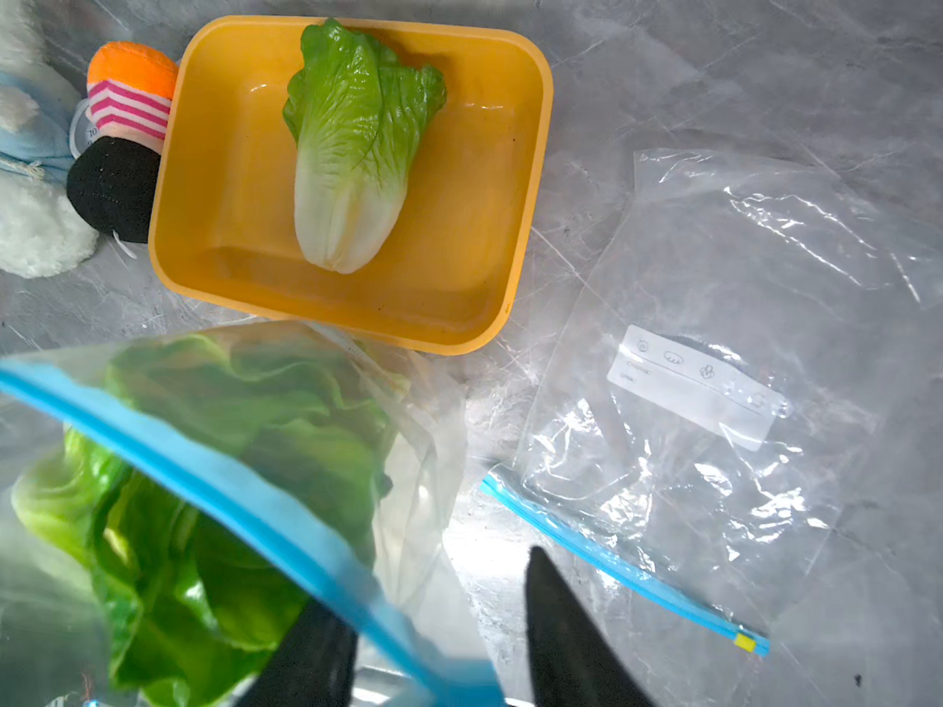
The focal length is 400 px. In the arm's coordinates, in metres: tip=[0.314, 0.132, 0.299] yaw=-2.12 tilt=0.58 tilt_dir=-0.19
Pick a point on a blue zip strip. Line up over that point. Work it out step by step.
Blue zip strip: at (586, 548)
Going straight down, the gripper lands at: (432, 569)
Gap right in the picture ≈ 0.076 m
Gap up in the picture ≈ -0.099 m (measured parallel to the ground, though from here the point appears above the landing spot)
Picture right, in the arm's axes = (cos(yaw), sin(yaw)) = (cos(-2.12), sin(-2.12)) = (-0.522, -0.853)
Picture up, in the arm's axes = (-sin(yaw), cos(yaw)) = (0.853, -0.522)
Move = gap right · picture right + gap up · picture up = 0.076 · (-0.522, -0.853) + (-0.099) · (0.853, -0.522) = (-0.124, -0.013) m
Goal = tip + move = (0.314, 0.132) + (-0.124, -0.013) = (0.190, 0.119) m
Length of the move = √((-0.124)² + (-0.013)²) = 0.125 m
Lined up before moving (within 0.02 m)? 0.125 ≥ 0.02, so no
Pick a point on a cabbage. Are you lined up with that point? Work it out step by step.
Cabbage: at (362, 104)
Going straight down, the gripper lands at: (432, 569)
Gap right in the picture ≈ -0.097 m
Gap up in the picture ≈ 0.236 m
Picture right, in the arm's axes = (cos(yaw), sin(yaw)) = (cos(-2.12), sin(-2.12)) = (-0.522, -0.853)
Picture up, in the arm's axes = (-sin(yaw), cos(yaw)) = (0.853, -0.522)
Move = gap right · picture right + gap up · picture up = -0.097 · (-0.522, -0.853) + 0.236 · (0.853, -0.522) = (0.252, -0.040) m
Goal = tip + move = (0.314, 0.132) + (0.252, -0.040) = (0.566, 0.092) m
Length of the move = √(0.252² + (-0.040)²) = 0.255 m
Lined up (within 0.02 m)? 0.255 ≥ 0.02, so no
